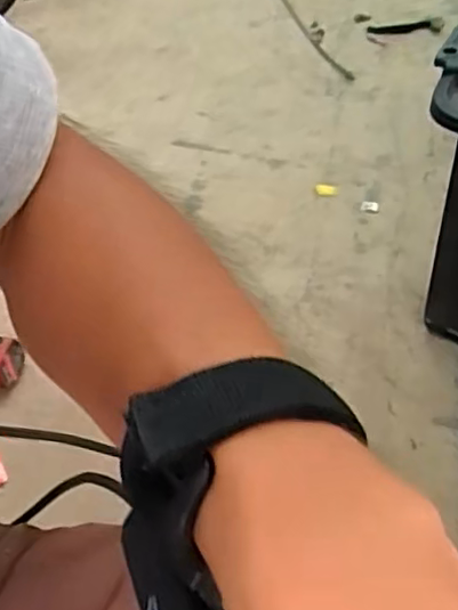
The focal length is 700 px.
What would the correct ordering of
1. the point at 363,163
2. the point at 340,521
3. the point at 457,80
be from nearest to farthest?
the point at 340,521
the point at 457,80
the point at 363,163

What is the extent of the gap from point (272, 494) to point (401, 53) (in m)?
1.07

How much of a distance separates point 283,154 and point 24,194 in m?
0.78

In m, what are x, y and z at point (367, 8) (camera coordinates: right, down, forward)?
(0.240, -0.515, 1.191)

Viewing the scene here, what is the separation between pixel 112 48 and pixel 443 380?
797 mm

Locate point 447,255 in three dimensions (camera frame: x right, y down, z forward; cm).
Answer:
(20.7, -4.7, 65.2)

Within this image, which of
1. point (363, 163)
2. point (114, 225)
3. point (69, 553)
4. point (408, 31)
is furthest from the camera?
point (408, 31)

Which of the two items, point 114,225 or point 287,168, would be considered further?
point 287,168

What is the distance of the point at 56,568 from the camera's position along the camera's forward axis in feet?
1.06

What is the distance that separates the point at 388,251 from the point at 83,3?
2.280ft

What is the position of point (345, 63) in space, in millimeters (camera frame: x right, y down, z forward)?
(184, -383, 1091)

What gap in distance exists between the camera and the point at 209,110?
3.430 feet

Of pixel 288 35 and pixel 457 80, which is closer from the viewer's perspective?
pixel 457 80

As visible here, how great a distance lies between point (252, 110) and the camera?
101.0cm

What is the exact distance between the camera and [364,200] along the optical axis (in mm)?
904

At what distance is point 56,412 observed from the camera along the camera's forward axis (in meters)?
0.75

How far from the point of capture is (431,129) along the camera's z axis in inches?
38.14

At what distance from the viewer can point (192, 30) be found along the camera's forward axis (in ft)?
3.89

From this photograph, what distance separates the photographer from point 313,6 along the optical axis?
3.895ft

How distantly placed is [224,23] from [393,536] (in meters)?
1.18

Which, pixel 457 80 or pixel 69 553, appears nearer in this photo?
pixel 69 553

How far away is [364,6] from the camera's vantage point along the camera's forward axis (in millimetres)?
1192

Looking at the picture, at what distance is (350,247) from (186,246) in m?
0.64
